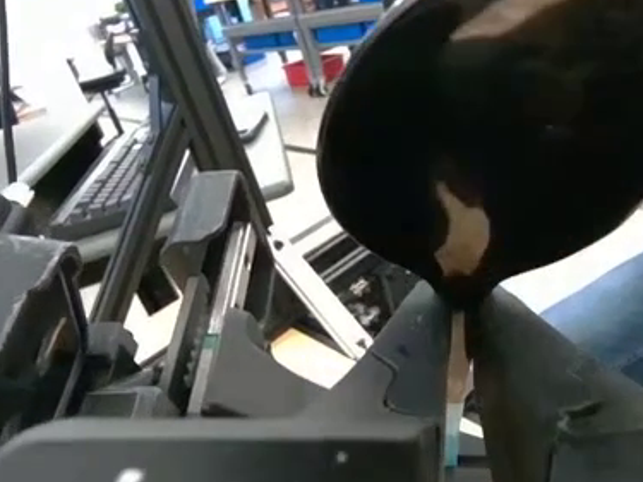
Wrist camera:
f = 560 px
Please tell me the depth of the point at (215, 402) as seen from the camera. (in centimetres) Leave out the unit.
14.6
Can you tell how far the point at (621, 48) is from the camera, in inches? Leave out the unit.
2.7
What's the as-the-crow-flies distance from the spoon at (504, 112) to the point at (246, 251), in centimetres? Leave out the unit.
12.1
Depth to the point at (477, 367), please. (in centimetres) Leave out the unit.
8.8
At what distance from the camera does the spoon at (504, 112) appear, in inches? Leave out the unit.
3.0
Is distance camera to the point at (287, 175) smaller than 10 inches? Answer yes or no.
no
